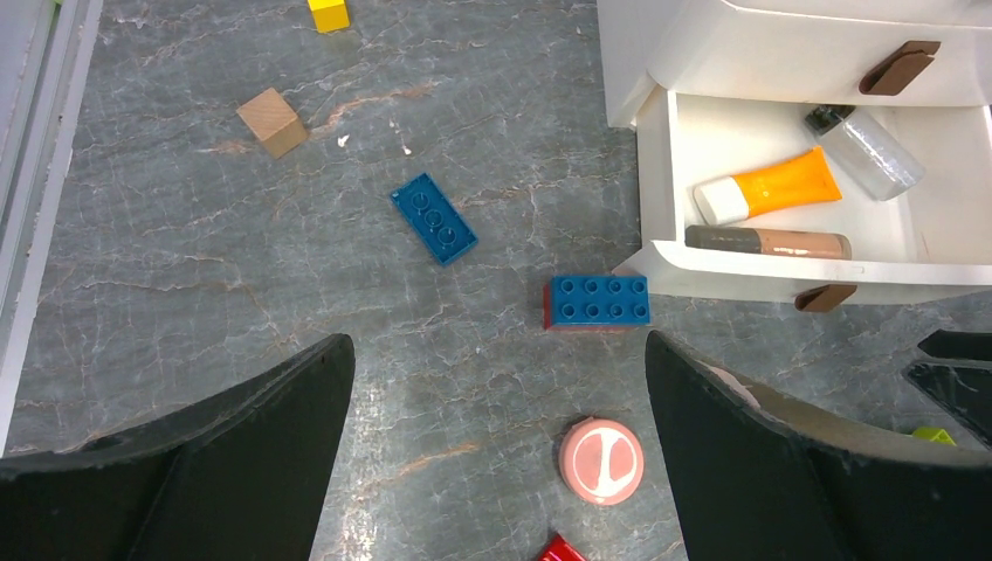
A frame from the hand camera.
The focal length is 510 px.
If this shot were printed on clear film and looked at from the front, would the orange tube appear on the left or right of the blue brick located at <449, 239>?
=> Right.
Sliding the blue brick located at <449, 239> straight sideways in the image until it meets the orange tube, which direction would it travel: left or right?
=> Right.
A scan reads the image's pixels row by row starting from the top. Which does it reach first, the pink disc or the blue brick located at <449, 239>?
=> The blue brick.
